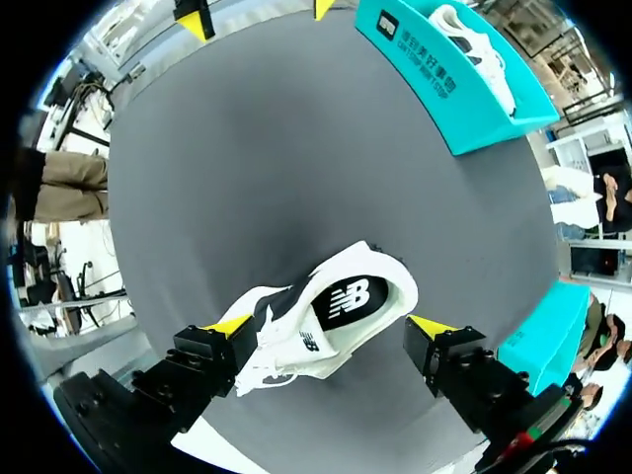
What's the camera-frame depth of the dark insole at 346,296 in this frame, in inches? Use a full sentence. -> Judging by eye, the dark insole at 346,296 is 9.2 in from the camera.
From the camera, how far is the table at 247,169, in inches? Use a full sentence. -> Judging by eye, the table at 247,169 is 10.4 in from the camera.
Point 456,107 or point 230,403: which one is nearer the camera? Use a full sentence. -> Comparing point 456,107 and point 230,403, the smaller distance from the camera belongs to point 456,107.
